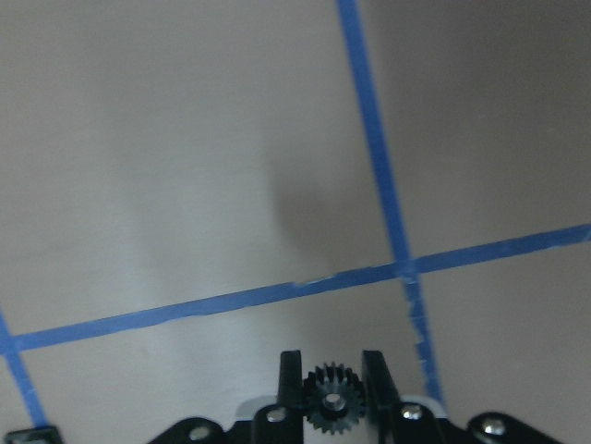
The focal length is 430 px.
**How far is the surface at (404, 171) from me, looking through this camera?**
roughly 22.9 cm

**What's the distance from my viewpoint to the surface at (5, 191)?**
roughly 23.2 cm

**Range to the surface at (511, 156)?**
roughly 22.7 cm

**Give an estimate of the distance between the surface at (347, 235) and the surface at (107, 394).**
roughly 17.2 cm

**depth from camera for the surface at (471, 231)**
roughly 23.6 cm

